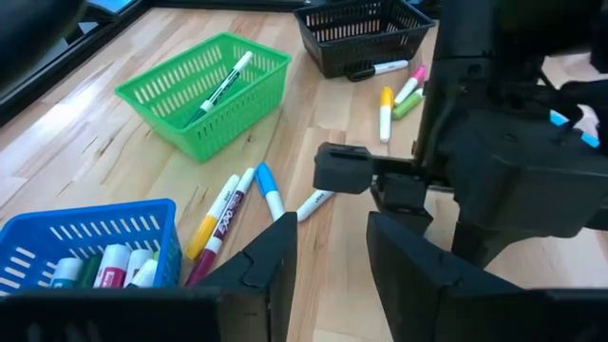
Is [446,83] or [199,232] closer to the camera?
[446,83]

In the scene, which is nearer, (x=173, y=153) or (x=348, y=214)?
(x=348, y=214)

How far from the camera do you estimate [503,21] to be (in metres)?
0.13

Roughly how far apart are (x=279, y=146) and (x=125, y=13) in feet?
1.41

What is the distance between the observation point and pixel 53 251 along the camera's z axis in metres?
0.22

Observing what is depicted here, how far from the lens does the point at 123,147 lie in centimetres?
33.3

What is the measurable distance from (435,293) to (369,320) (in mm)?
169

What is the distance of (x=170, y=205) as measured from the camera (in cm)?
20.9

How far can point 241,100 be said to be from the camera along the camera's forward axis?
300 millimetres

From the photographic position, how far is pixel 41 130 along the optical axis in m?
0.36

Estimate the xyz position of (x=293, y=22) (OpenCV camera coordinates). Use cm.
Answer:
(-2.2, -25.7, 51.9)

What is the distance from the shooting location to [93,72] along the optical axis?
43.5 cm

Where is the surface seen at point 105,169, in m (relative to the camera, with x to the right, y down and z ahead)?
(-0.205, -0.005, 0.313)

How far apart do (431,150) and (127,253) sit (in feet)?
0.73

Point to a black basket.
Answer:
[366, 35]

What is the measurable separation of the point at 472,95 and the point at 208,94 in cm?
31.3

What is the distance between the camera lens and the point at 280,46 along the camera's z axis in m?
0.47

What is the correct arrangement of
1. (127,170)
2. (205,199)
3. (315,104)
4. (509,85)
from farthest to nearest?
1. (315,104)
2. (127,170)
3. (205,199)
4. (509,85)
